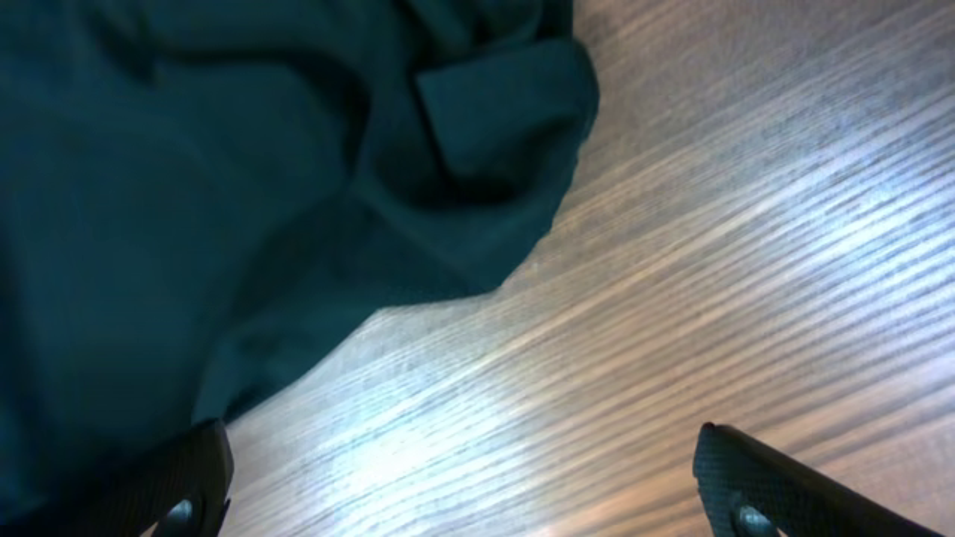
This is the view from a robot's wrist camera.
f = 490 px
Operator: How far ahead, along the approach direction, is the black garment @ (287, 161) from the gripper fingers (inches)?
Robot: 5.0 in
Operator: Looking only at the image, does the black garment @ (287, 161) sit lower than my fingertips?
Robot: no
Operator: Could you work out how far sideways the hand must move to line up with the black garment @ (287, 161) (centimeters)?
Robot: 7.7 cm left
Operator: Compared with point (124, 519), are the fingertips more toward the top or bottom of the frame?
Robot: top
